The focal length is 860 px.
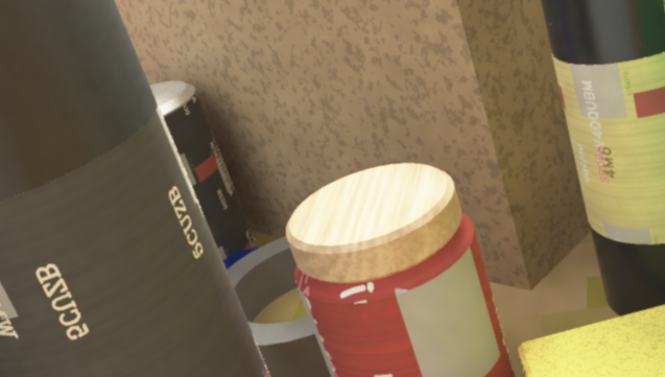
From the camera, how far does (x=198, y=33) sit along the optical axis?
488 mm

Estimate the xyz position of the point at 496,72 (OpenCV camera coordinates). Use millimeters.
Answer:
(70, -50, 367)

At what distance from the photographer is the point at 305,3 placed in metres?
0.411

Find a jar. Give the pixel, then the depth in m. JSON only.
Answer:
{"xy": [402, 303], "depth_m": 0.283}

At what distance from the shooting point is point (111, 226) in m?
0.253

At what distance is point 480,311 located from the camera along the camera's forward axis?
0.987ft

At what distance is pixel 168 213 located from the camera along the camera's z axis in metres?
0.270

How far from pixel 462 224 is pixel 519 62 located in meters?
0.106

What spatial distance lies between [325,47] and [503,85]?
93 millimetres

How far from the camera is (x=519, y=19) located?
37.4 centimetres

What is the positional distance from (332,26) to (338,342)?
168 mm

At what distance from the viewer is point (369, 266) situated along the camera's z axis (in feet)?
0.920

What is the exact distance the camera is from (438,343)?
0.955 feet

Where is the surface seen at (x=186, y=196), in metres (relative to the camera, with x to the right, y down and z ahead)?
(-0.048, 0.003, 0.283)
